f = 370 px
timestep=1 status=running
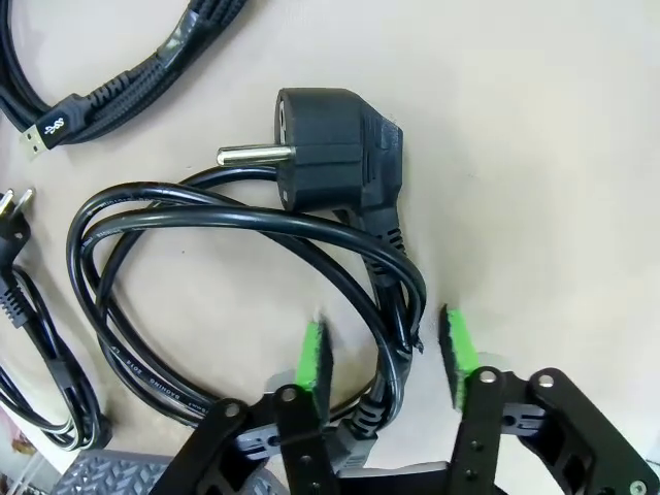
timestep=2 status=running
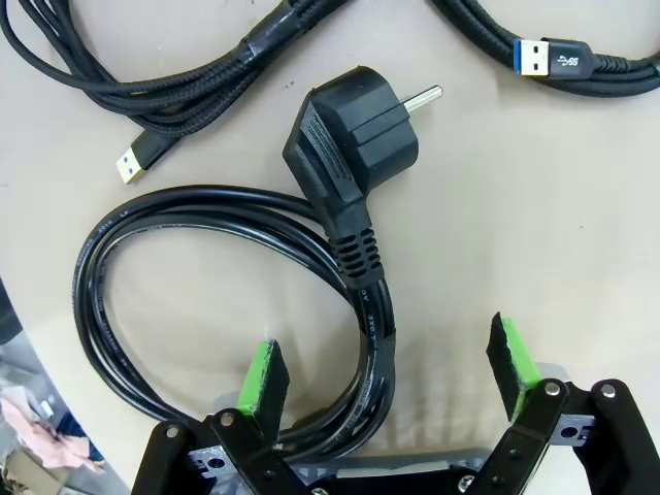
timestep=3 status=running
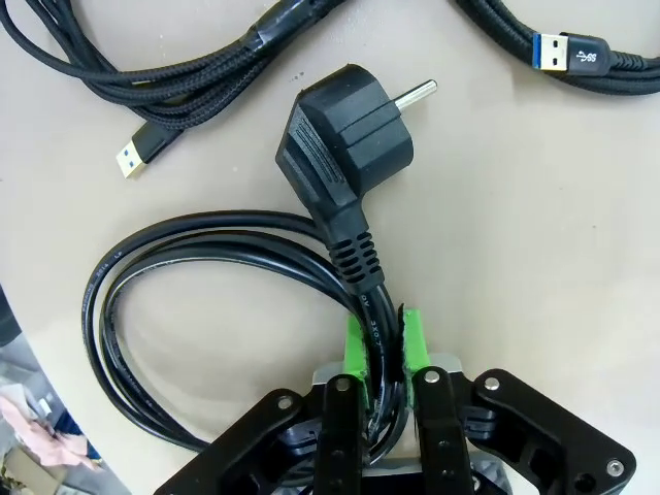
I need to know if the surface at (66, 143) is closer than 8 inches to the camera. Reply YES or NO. YES
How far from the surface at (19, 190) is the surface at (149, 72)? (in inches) 4.6 inches
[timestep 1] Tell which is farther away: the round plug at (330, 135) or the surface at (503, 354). The surface at (503, 354)
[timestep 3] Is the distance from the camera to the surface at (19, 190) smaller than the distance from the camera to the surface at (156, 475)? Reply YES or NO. YES
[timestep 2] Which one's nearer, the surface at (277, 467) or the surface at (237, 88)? The surface at (277, 467)
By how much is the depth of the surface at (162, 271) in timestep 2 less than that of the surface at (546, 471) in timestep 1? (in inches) 1.1 inches
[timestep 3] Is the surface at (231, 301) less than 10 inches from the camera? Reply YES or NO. YES
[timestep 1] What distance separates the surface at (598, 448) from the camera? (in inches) 2.6 inches
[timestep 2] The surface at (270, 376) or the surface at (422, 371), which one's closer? The surface at (270, 376)
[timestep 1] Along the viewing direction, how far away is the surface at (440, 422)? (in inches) 7.0 inches
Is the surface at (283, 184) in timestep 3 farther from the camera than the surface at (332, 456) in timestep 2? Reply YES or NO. NO
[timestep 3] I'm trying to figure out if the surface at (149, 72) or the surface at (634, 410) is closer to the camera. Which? The surface at (149, 72)
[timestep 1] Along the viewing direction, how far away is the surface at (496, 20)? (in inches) 3.9 inches
